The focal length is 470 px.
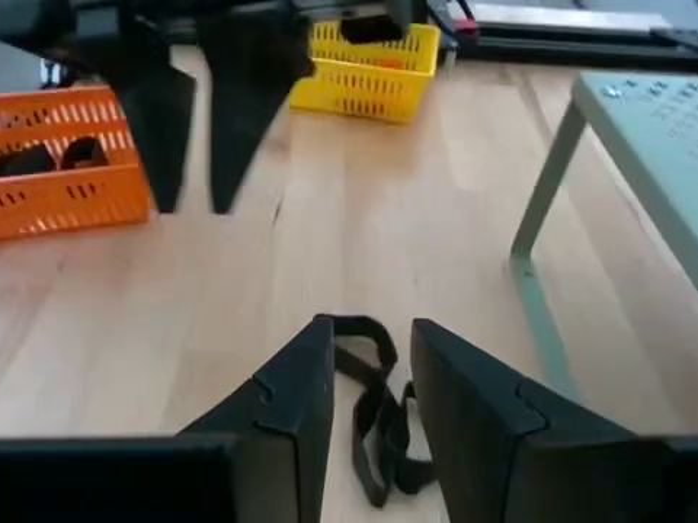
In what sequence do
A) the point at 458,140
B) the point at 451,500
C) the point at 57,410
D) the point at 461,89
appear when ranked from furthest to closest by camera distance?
the point at 461,89
the point at 458,140
the point at 57,410
the point at 451,500

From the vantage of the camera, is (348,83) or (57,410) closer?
(57,410)

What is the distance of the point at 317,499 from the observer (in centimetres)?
8.1

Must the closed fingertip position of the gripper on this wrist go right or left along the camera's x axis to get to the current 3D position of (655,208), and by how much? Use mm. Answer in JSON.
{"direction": "right", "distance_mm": 110}

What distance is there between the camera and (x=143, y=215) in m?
0.336

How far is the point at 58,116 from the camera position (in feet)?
1.182

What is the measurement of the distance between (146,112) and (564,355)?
0.266 metres

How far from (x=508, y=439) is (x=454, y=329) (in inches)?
9.47

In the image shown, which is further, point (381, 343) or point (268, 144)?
point (268, 144)

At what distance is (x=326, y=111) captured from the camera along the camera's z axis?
0.455m

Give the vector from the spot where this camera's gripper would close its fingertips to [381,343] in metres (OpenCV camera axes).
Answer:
(0.012, 0.030, 0.169)

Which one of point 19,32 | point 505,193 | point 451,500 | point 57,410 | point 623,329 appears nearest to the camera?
point 451,500

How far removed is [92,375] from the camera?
0.843ft

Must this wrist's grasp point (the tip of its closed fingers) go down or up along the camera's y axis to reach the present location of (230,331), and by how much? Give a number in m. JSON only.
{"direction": "down", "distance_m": 0.025}

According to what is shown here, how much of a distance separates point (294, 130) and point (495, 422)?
0.404 meters

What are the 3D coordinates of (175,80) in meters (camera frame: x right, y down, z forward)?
(-0.081, -0.084, 0.215)

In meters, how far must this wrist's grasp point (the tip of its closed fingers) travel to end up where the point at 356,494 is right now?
0.151

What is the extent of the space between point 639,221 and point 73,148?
45.2cm

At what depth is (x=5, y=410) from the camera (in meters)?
0.240

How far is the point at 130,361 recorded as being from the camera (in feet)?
0.870

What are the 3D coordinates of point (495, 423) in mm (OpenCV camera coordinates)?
(20, 22, 65)

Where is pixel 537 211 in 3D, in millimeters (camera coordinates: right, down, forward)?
(123, -33, 312)

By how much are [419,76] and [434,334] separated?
362 millimetres

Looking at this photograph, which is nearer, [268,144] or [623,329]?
[623,329]

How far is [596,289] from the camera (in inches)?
12.90

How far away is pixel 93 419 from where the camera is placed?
0.791 feet

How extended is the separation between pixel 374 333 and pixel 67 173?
21.3cm
